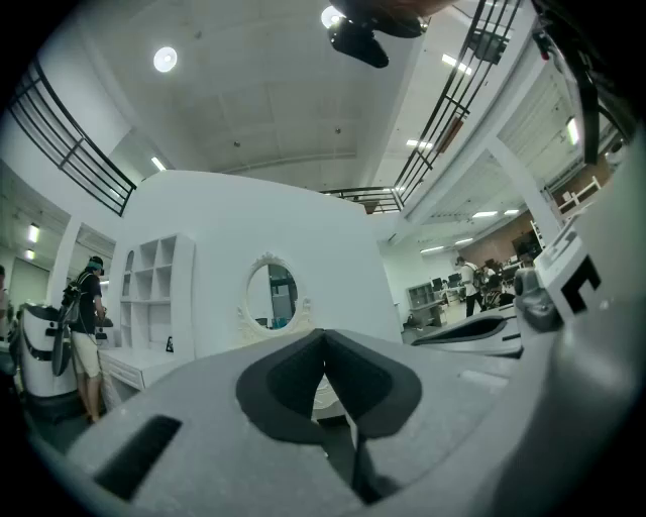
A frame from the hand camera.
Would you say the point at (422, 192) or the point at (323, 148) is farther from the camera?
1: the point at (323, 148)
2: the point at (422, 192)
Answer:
1
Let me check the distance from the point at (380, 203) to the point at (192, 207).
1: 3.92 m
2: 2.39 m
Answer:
1
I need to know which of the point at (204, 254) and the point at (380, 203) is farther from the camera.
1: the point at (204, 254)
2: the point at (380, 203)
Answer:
2
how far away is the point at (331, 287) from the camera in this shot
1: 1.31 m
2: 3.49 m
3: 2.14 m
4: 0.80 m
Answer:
1
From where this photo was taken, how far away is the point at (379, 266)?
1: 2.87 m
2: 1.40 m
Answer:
2
